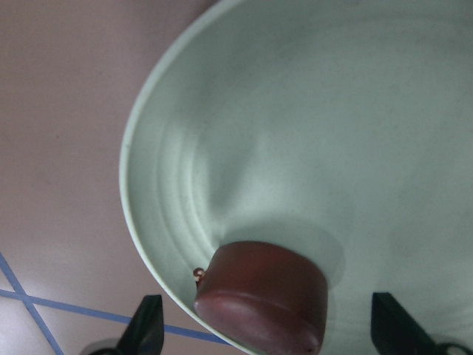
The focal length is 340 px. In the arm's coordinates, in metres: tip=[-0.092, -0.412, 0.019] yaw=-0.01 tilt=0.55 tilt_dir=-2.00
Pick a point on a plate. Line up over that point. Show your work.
Plate: pixel (301, 126)
Spot straight below the gripper: (265, 301)
Offset right in the picture ≈ 0.007 m
Offset up in the picture ≈ 0.082 m
Picture right, in the arm's axes = (cos(yaw), sin(yaw)) = (cos(-0.01), sin(-0.01)) = (1.000, -0.010)
Picture up, in the arm's axes = (-sin(yaw), cos(yaw)) = (0.010, 1.000)
Move = offset right × picture right + offset up × picture up = 0.007 × (1.000, -0.010) + 0.082 × (0.010, 1.000) = (0.008, 0.082) m
Goal = tip + move = (-0.092, -0.412) + (0.008, 0.082) = (-0.084, -0.330) m
Length of the move = √(0.008² + 0.082²) = 0.082 m
Already lined up (within 0.02 m)? 0.082 ≥ 0.02, so no
